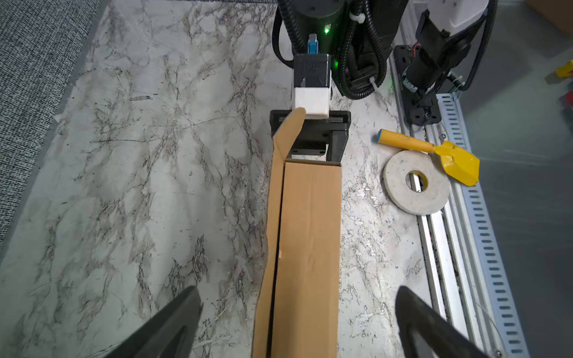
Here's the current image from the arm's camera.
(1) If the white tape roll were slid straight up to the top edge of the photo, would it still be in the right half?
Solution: yes
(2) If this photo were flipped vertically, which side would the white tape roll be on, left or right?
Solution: right
